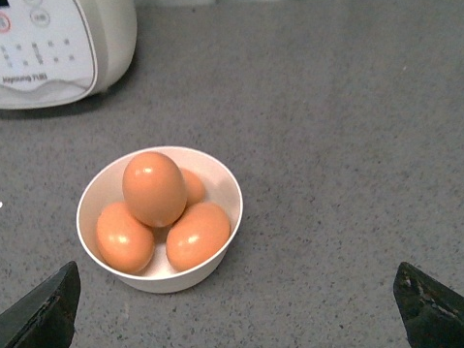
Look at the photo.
**How wide is the egg @ x=201, y=234 where the fingers would close on it? Use millimetres. Tell me briefly.**
Best guess: 34 millimeters.

**From where this photo was taken, how far away is the bowl? Use millimetres. Tell me briefly.**
It's about 242 millimeters away.

**how far the egg @ x=201, y=234 from the bowl @ x=157, y=278
Use millimetres. Tell me briefly.**
43 millimeters

**I'm curious how long the egg @ x=201, y=234 is. Use millimetres. Tell me briefly.**
Looks like 54 millimeters.

